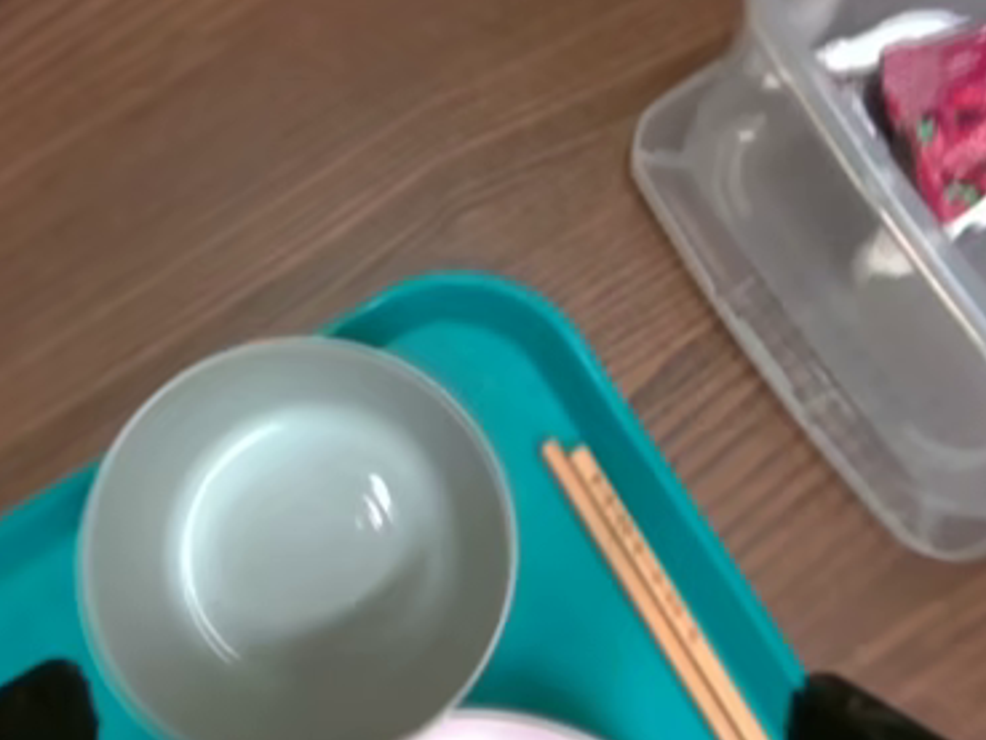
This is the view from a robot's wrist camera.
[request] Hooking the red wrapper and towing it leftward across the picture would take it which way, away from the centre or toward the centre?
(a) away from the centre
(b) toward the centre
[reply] b
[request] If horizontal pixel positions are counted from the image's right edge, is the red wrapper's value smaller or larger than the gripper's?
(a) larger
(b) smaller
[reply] b
